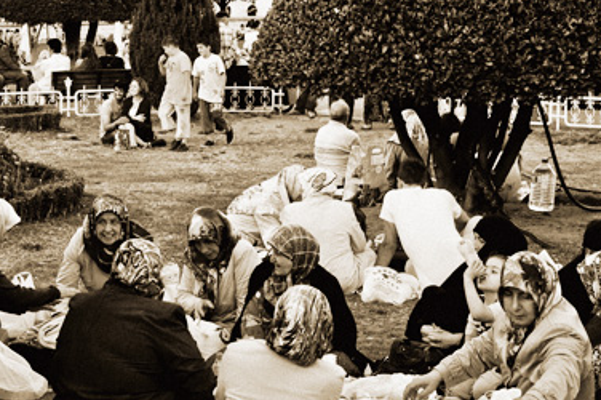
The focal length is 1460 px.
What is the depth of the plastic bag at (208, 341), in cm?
565.6
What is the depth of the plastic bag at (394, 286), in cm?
730.1
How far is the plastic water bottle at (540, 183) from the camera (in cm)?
978.1
